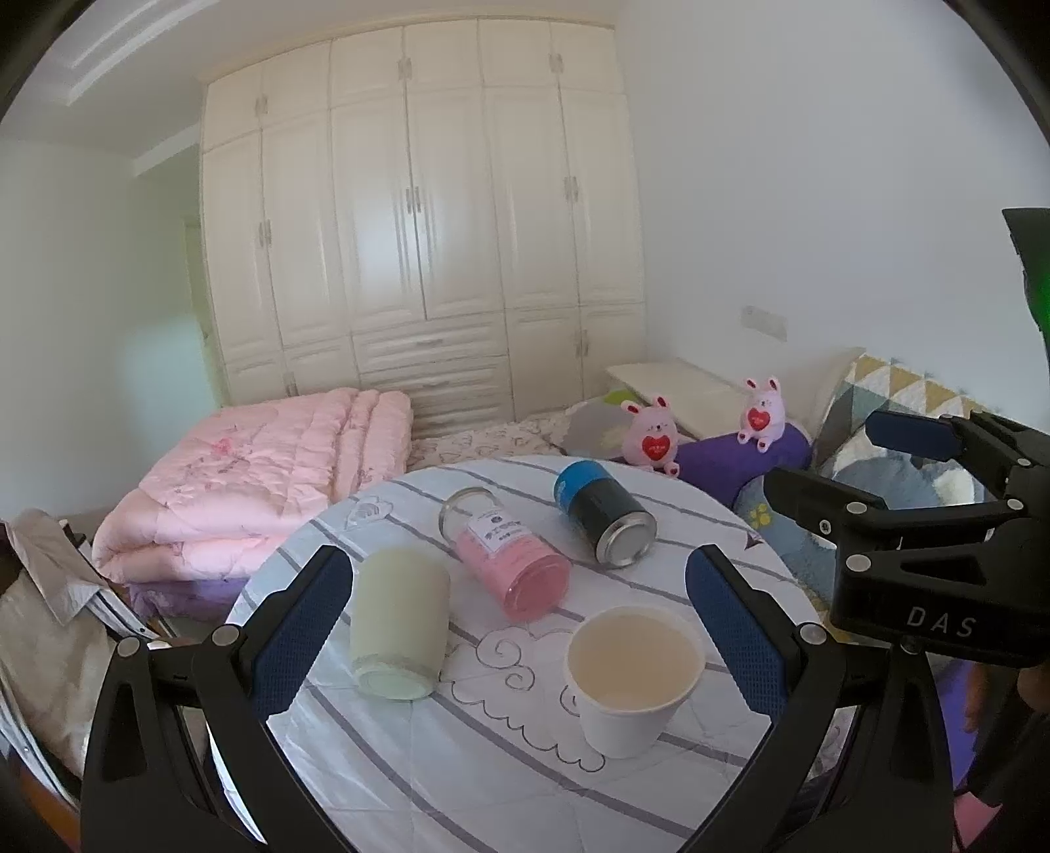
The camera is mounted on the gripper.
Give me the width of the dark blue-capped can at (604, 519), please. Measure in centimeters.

6.0 cm

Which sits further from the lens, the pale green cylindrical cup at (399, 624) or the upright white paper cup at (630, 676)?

the pale green cylindrical cup

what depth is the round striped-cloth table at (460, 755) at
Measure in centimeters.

19.7 cm

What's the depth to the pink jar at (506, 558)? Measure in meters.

0.302 m

